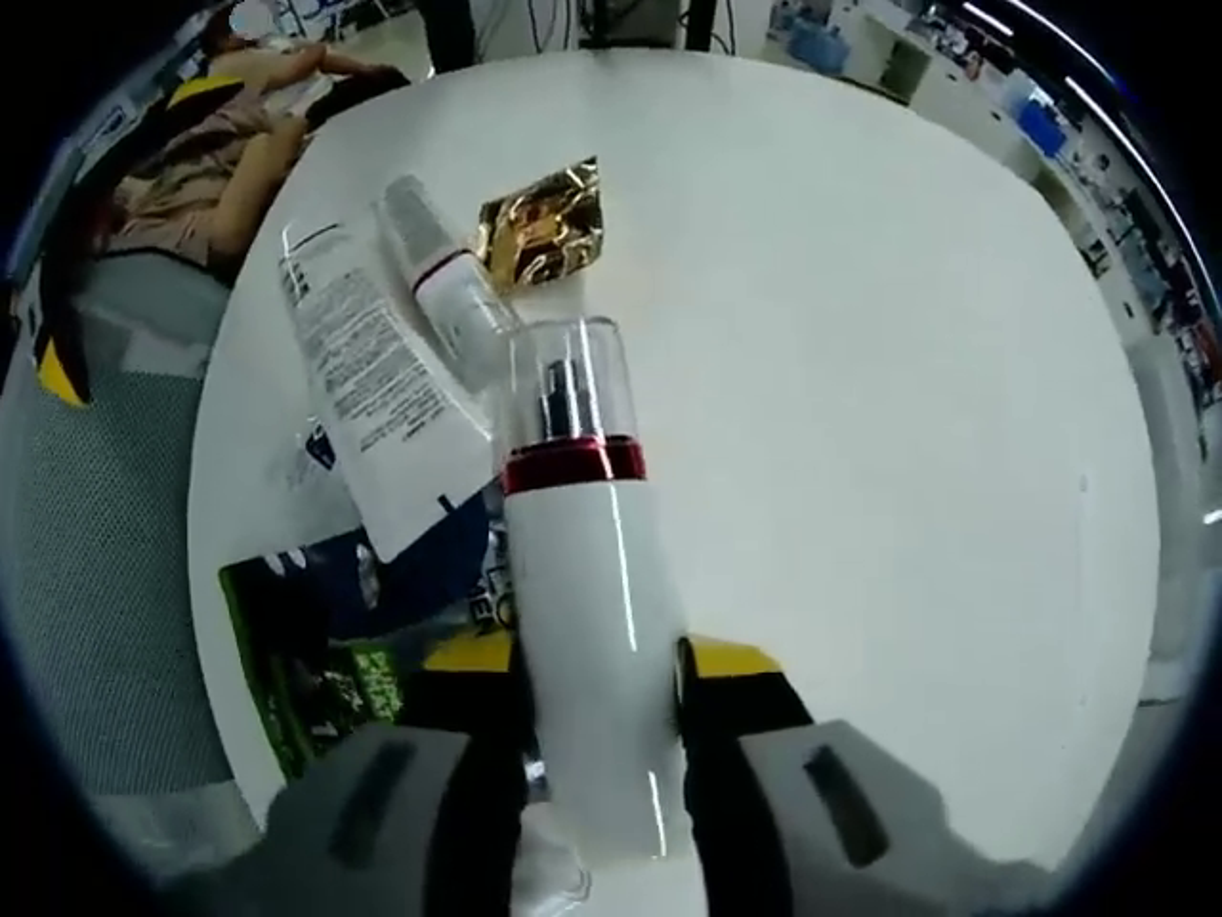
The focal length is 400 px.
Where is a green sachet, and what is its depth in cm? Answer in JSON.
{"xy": [306, 660], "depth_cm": 11.0}
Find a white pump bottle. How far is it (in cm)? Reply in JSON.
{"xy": [583, 574], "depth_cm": 8.8}
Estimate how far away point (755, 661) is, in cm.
8.4
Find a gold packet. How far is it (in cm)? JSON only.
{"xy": [541, 214], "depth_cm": 14.2}
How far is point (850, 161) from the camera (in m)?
0.19
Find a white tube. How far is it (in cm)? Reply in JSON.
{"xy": [363, 373], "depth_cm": 12.1}
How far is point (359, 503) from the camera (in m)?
0.12
